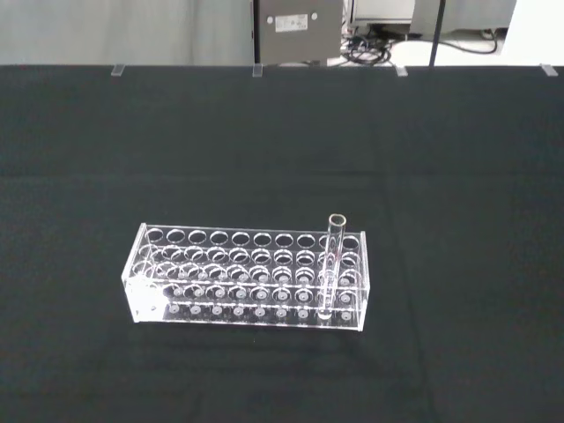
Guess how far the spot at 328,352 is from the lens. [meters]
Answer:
Approx. 0.561 m.
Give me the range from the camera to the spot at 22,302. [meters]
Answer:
Approx. 0.606 m.
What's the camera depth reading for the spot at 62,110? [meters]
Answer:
Approx. 0.903 m.
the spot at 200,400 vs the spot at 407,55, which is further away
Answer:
The spot at 407,55.
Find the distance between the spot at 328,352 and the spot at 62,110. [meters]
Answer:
Approx. 0.623 m.
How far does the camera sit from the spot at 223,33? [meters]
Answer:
Approx. 1.759 m.
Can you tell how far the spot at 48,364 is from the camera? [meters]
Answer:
Approx. 0.549 m.
